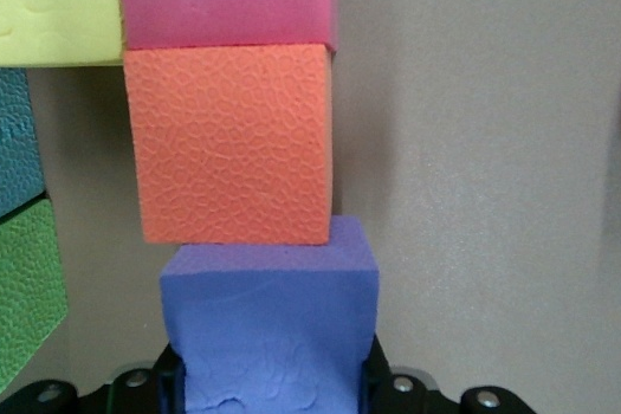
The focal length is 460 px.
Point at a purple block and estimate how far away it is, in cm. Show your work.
Pixel: (271, 323)
Edges: (182, 356), (373, 334)
Size in pixels = sqrt((373 - 182)^2 + (356 - 334)^2) = 192 px
Real size ≈ 5.4 cm
Depth = focal length * real size / size in pixels = 460 * 5.4 / 192 = 12.9 cm
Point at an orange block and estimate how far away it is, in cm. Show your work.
Pixel: (231, 120)
Edges: (227, 47), (229, 242)
Size in pixels = sqrt((229 - 227)^2 + (242 - 47)^2) = 195 px
Real size ≈ 5.8 cm
Depth = focal length * real size / size in pixels = 460 * 5.8 / 195 = 13.7 cm
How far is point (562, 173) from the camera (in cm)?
18.7
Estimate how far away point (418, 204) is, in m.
0.196
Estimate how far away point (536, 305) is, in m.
0.202
